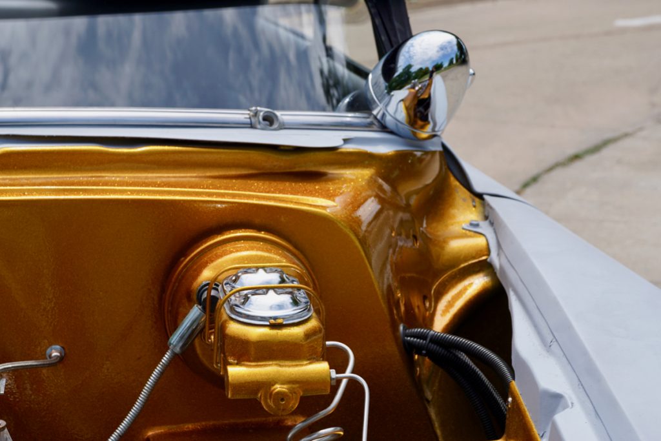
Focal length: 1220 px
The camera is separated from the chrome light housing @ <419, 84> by 169 cm.
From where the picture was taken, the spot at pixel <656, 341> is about 138 cm away.
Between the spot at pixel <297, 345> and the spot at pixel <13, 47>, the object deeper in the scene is the spot at pixel <13, 47>.
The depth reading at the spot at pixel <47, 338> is 144 cm.
